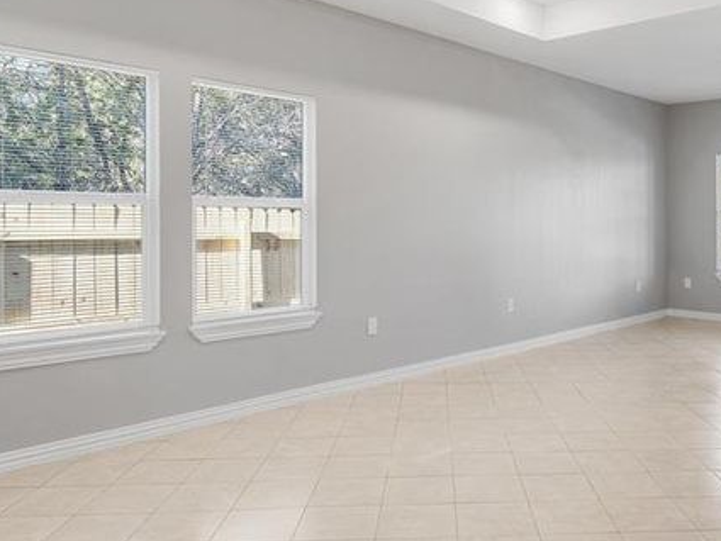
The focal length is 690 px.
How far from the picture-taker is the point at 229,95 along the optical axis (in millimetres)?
4434

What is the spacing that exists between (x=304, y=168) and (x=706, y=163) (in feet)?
17.9

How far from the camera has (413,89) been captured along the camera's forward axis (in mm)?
5242

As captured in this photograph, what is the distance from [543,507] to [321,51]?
3229mm

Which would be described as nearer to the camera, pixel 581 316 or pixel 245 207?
pixel 245 207

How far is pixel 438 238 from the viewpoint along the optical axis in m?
5.50

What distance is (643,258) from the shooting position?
784cm

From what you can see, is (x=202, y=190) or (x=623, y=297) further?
(x=623, y=297)

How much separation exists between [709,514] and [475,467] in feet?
3.64

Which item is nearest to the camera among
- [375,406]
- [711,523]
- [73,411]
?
[711,523]

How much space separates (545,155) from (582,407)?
2854 mm

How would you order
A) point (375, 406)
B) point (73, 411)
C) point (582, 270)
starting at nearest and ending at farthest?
1. point (73, 411)
2. point (375, 406)
3. point (582, 270)

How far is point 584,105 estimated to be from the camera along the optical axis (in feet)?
22.5

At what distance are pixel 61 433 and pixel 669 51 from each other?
5.15 m

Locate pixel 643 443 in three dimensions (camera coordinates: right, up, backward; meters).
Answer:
(1.54, -0.93, -3.63)

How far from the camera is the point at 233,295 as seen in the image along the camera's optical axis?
4.54 metres

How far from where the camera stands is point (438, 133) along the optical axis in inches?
214

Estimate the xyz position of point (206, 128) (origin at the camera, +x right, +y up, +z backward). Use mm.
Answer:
(-898, 875, -4346)

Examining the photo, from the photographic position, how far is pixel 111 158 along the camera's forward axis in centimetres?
399

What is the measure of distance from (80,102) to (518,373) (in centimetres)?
353

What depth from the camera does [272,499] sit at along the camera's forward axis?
3.20 metres

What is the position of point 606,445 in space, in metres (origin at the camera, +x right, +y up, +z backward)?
(1.33, -0.93, -3.64)

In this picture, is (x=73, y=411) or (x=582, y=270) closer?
(x=73, y=411)
